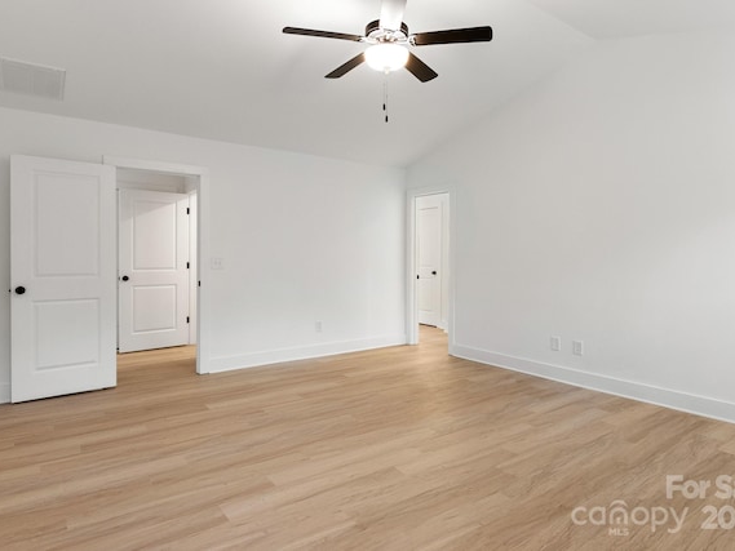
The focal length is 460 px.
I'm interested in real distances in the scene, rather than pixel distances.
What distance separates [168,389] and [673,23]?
509 centimetres

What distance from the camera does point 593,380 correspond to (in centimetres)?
412

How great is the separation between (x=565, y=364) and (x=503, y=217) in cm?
164

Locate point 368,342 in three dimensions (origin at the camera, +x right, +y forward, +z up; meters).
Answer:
(0.02, 5.95, -0.87)

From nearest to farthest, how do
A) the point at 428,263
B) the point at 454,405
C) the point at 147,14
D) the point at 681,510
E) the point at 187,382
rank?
1. the point at 681,510
2. the point at 147,14
3. the point at 454,405
4. the point at 187,382
5. the point at 428,263

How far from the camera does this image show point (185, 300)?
645cm

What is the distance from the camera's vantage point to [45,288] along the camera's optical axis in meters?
3.97

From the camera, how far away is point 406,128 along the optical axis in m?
5.08

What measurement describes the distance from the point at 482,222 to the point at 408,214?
4.23ft

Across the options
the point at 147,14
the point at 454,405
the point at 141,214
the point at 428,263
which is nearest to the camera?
the point at 147,14

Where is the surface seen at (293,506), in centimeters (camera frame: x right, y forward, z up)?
(-35, 223, -111)

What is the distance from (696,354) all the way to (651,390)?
465mm

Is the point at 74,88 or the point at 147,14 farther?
the point at 74,88

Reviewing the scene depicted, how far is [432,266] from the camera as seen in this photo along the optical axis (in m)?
8.19

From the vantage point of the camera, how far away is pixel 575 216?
14.0 ft

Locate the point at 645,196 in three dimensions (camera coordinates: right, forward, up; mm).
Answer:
(2307, 3735, 654)

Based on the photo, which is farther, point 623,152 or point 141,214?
point 141,214

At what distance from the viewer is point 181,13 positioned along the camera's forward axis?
3116mm

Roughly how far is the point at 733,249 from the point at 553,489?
7.62 feet

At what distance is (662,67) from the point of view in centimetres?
359

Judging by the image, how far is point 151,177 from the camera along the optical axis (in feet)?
20.4

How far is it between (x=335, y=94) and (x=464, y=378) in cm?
297
